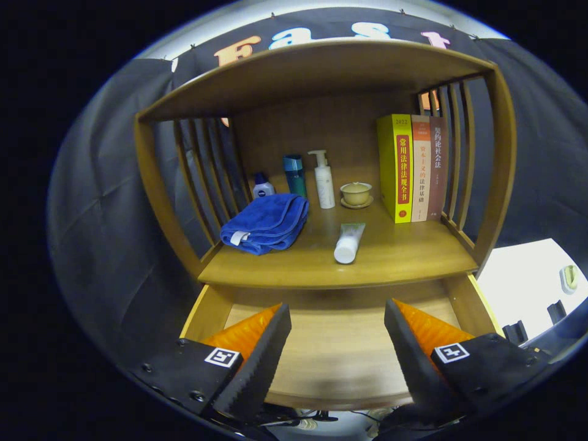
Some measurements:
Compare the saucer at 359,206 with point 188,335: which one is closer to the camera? point 188,335
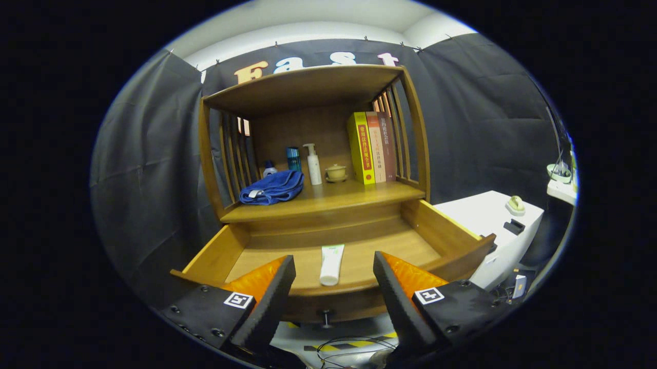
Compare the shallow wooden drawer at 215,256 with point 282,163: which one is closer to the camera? shallow wooden drawer at 215,256
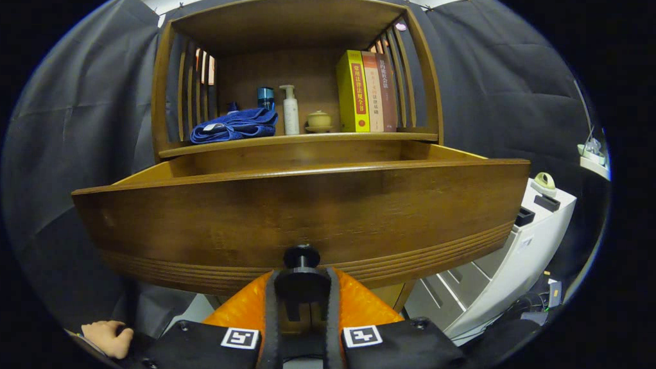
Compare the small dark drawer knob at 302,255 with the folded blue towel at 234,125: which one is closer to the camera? small dark drawer knob
